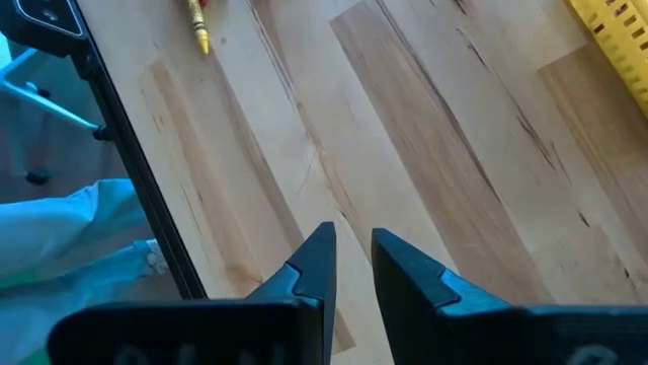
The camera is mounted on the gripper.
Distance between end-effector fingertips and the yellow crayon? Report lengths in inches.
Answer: 8.9
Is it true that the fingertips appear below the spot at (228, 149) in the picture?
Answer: yes
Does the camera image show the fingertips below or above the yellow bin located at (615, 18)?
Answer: below
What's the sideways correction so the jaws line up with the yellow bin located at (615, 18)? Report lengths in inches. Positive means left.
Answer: -5.4
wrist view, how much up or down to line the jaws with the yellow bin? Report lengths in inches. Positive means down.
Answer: -3.0
